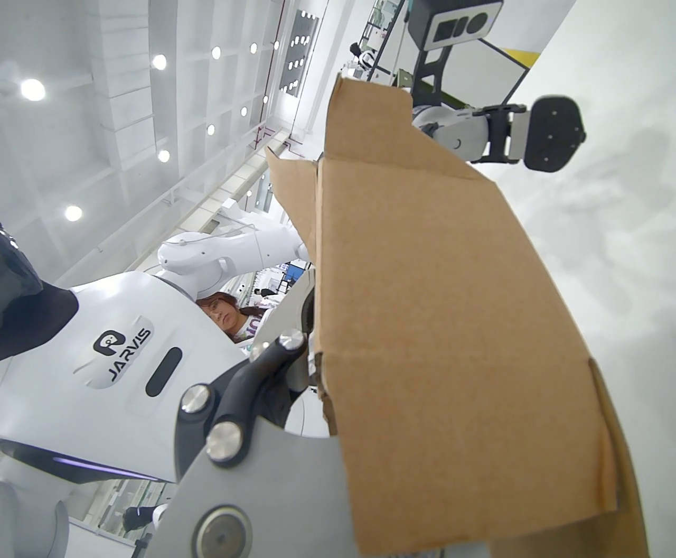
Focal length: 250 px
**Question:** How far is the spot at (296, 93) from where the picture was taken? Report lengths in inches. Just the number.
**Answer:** 232.8

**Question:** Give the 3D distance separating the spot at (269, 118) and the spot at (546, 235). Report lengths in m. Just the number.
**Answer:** 7.396

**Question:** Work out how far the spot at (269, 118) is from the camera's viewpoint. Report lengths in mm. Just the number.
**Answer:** 6396

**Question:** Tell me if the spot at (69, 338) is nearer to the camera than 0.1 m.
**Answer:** No.

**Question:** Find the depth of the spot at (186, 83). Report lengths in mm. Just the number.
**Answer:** 4271

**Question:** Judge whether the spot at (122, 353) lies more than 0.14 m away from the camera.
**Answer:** Yes.

